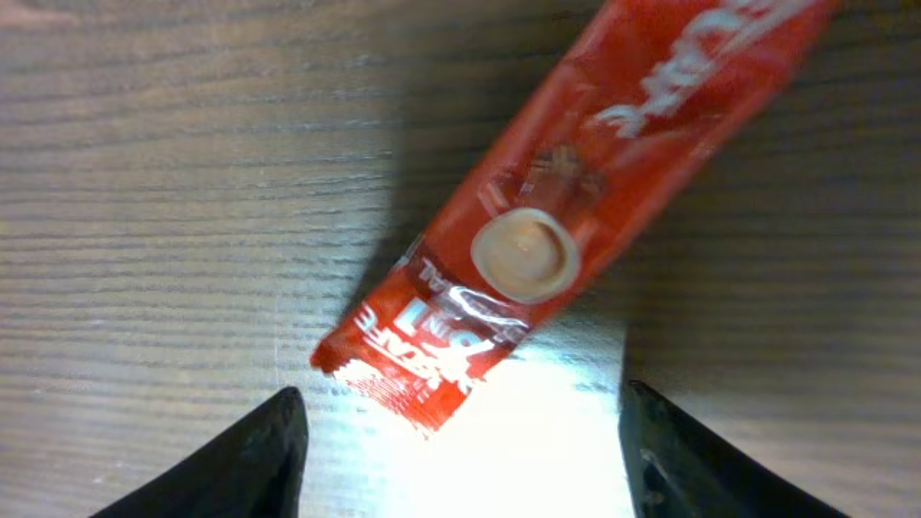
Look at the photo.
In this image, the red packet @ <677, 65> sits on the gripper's right.
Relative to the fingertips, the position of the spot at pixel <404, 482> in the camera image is lower.
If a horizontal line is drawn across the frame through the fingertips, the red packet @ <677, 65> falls above it.
